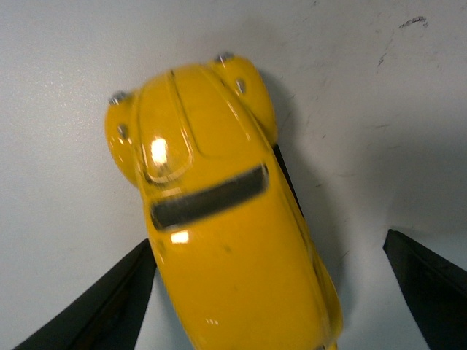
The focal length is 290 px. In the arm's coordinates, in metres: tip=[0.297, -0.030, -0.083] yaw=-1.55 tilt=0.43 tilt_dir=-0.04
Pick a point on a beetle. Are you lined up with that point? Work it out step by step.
Beetle: pixel (218, 219)
Going straight down, the gripper lands at: (256, 243)
Offset right in the picture ≈ -0.013 m
Offset up in the picture ≈ 0.014 m
Picture right, in the arm's axes = (cos(yaw), sin(yaw)) = (cos(-1.55), sin(-1.55)) = (0.021, -1.000)
Picture up, in the arm's axes = (-sin(yaw), cos(yaw)) = (1.000, 0.021)
Move = offset right * picture right + offset up * picture up = -0.013 * (0.021, -1.000) + 0.014 * (1.000, 0.021) = (0.014, 0.013) m
Target = tip + move = (0.297, -0.030) + (0.014, 0.013) = (0.311, -0.017) m
Distance to move = sqrt(0.014^2 + 0.013^2) = 0.019 m
Lined up (within 0.02 m)? 0.019 < 0.02, so yes
